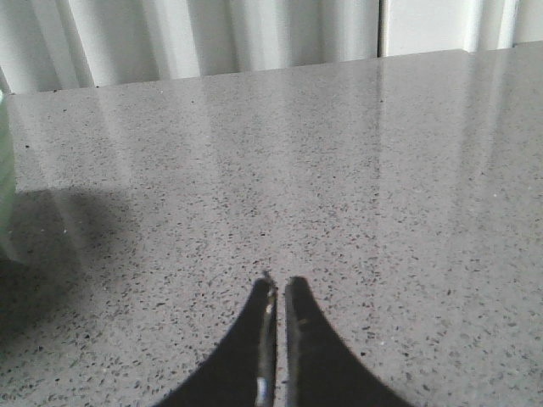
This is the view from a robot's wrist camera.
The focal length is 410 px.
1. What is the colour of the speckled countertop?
The speckled countertop is grey.
2. What's the camera depth reading for point <427, 315>?
Point <427, 315> sits about 19.1 centimeters away.
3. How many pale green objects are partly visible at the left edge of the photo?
There is one pale green object partly visible at the left edge.
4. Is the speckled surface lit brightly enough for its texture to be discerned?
Yes, the lighting is sufficient for the speckled texture of the surface to be discerned.
5. Length of the straight line joining the spot at <6, 170> and point <446, 232>?
approx 24.8 centimeters
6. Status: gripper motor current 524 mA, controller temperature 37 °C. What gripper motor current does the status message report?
The status message reports a gripper motor current of 524 mA.
7. From this vantage point, how far off is the spot at <6, 170>?
Estimated at 22.5 centimeters.
8. which of point <483, 330> and point <524, 169> does the camera see from farther away
Point <524, 169> is further.
